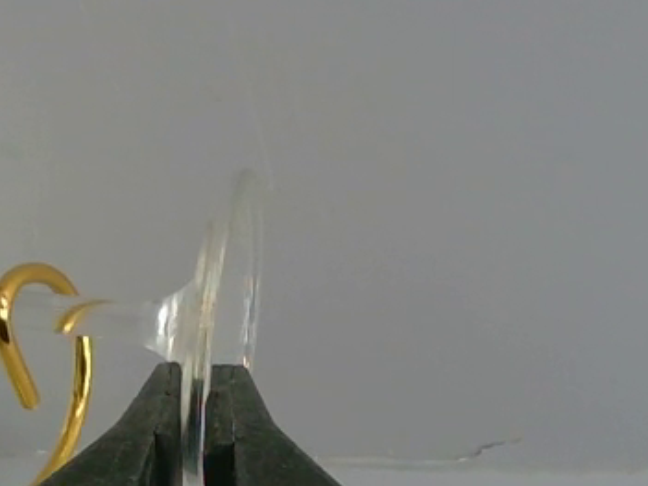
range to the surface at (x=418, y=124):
33.0 cm
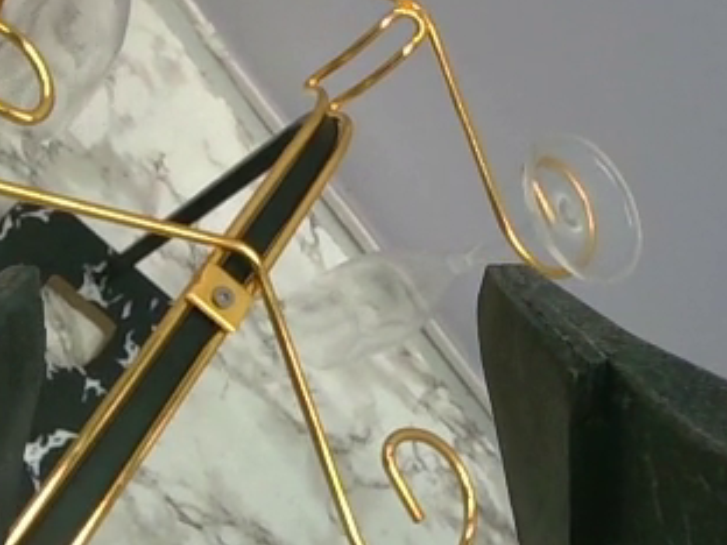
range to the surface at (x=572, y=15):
55.3 cm
